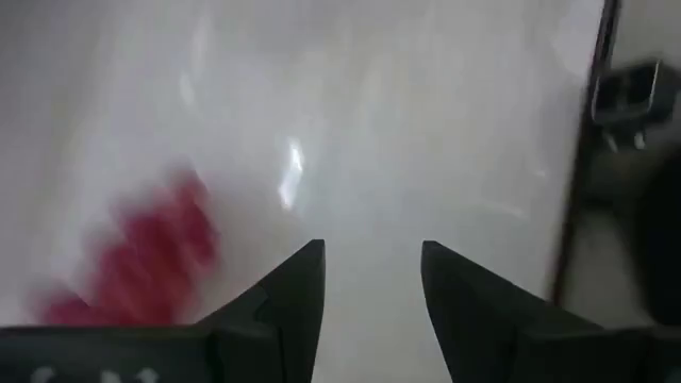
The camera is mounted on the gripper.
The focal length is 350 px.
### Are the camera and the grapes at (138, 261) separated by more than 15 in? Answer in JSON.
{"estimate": false}

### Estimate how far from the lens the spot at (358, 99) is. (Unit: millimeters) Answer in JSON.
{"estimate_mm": 238}

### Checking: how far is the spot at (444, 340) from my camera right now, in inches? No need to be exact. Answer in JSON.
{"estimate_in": 3}

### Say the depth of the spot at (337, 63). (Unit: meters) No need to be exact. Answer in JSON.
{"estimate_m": 0.23}

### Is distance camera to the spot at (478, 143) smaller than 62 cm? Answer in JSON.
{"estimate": true}

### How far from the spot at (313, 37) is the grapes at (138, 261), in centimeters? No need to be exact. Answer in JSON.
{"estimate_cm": 17}

